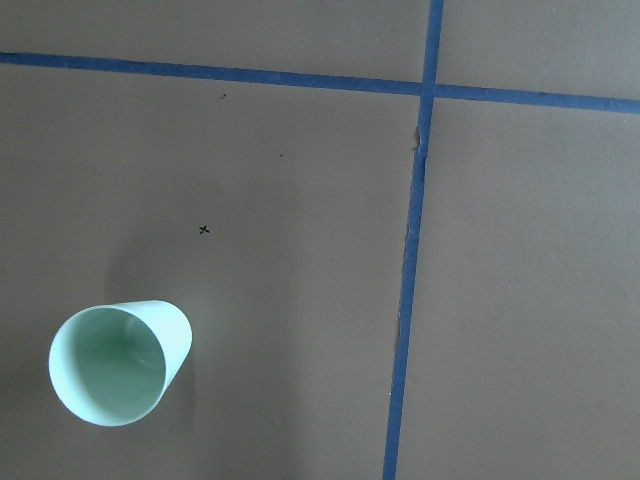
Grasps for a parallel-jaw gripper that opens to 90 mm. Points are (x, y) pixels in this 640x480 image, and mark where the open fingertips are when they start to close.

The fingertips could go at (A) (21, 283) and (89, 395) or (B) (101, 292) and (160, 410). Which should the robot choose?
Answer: B

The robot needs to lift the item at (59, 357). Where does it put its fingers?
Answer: [[91, 298], [163, 409]]

